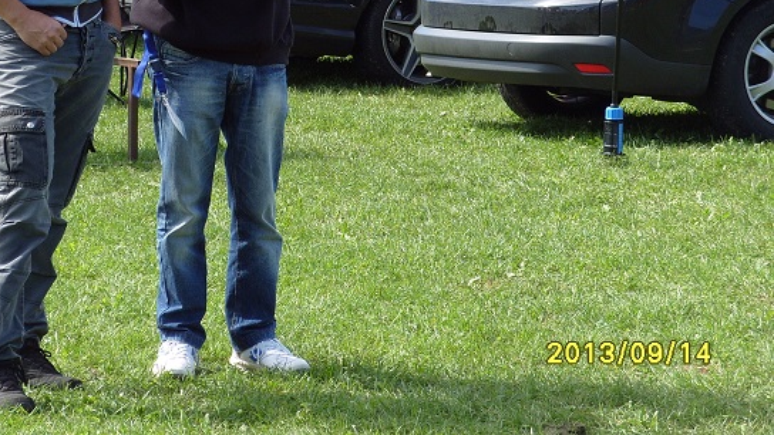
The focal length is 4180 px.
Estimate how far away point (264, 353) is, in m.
11.20
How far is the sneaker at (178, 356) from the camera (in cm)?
1117.0
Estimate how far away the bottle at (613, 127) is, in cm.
1735.0
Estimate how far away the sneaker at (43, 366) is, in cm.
1090.0
